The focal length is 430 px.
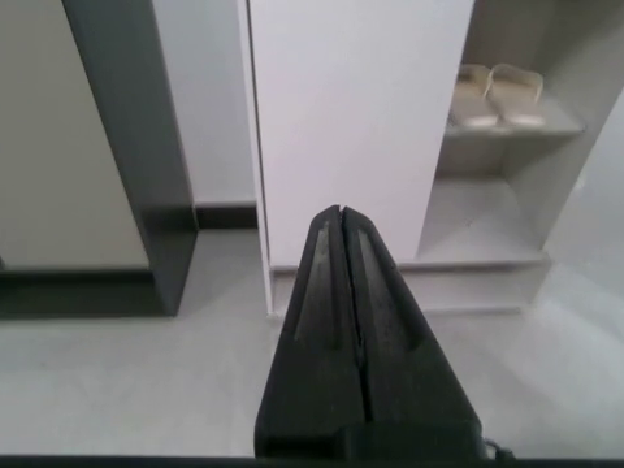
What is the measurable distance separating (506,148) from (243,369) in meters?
0.692

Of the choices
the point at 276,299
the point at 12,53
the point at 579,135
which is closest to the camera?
the point at 12,53

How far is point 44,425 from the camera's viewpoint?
2.147 feet

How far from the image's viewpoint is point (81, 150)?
574mm

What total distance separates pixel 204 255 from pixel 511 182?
666 millimetres

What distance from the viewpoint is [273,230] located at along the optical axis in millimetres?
677

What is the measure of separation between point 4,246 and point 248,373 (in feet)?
1.477

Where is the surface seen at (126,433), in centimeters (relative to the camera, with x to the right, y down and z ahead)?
(-29.2, 31.5, 65.2)

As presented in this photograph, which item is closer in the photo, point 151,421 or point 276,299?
point 151,421

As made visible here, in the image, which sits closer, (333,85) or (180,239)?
(333,85)

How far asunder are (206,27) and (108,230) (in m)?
0.387

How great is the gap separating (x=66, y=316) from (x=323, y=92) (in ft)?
2.067

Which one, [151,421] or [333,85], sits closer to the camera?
[333,85]

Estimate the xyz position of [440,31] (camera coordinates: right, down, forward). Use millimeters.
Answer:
(150, -237, 501)

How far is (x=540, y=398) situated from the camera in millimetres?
711

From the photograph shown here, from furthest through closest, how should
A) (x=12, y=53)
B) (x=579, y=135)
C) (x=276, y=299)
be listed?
(x=276, y=299) → (x=579, y=135) → (x=12, y=53)

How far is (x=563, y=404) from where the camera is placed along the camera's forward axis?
705mm

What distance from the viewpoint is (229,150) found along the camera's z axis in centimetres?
88.2

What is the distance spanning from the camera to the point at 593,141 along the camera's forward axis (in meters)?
0.621

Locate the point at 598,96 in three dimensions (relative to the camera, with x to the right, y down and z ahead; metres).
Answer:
(0.415, -0.198, 0.616)

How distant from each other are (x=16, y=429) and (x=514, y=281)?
907mm

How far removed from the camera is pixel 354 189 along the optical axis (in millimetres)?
630

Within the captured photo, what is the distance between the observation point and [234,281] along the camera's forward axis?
34.31 inches
